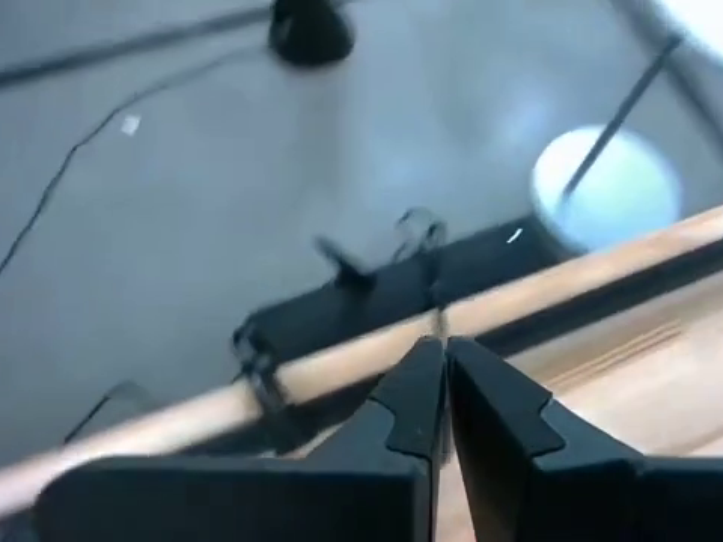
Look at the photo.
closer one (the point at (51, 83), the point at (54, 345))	The point at (54, 345)
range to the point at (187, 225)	1.3 m
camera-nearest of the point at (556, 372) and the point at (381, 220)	The point at (556, 372)
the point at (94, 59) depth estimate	1.5 m
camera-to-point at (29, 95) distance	1.5 m
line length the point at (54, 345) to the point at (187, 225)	0.4 m
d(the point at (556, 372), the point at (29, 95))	1.7 m
